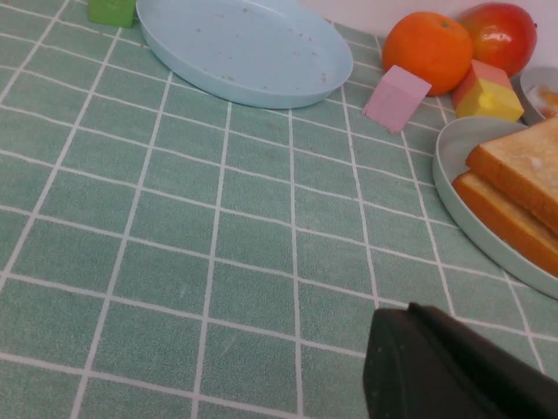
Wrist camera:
Can you tell me if the purple block near (401, 91) is too wide for a gripper that opens to 0.014 m? Answer yes or no.
yes
With respect to the picture, does the toast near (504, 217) head down or up to reach the grey plate near (466, 132)?
up
which way does the purple block near (401, 91) move in the image to get to the toast, up or down?
down
Tell me whether the purple block near (401, 91) is left or right of the toast in the image.
left
